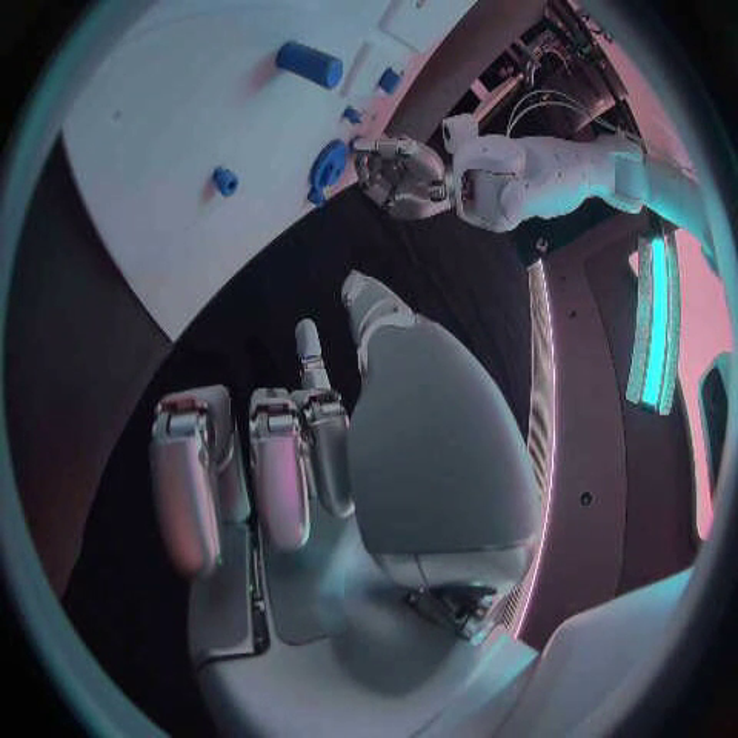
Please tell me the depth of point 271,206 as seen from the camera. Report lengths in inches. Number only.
7.6
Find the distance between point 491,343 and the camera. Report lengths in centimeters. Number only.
111.9
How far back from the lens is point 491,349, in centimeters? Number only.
110.8
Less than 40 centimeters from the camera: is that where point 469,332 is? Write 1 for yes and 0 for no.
0
